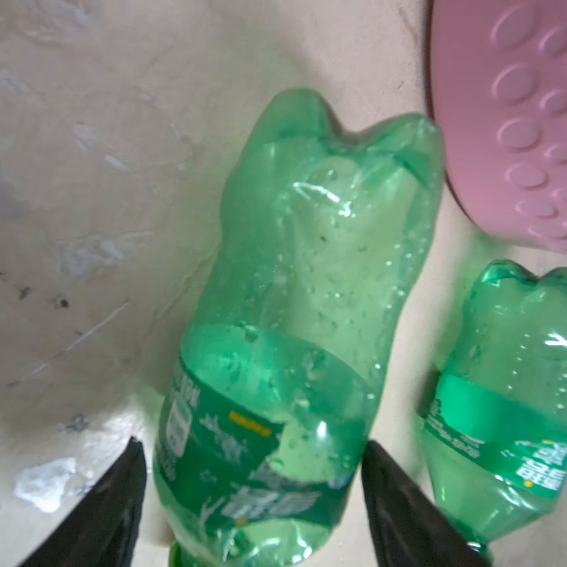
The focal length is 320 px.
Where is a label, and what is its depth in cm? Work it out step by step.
Position in the image: (218, 442)
Endpoints: (159, 424), (325, 525)
Apparent size = √((325 - 159)² + (525 - 424)²) = 194 px
Actual size ≈ 4.9 cm
Distance = focal length × actual size / apparent size = 320 × 4.9 / 194 = 8.1 cm
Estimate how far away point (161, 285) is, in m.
0.111
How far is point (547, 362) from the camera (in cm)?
15.3
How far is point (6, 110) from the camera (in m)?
0.085
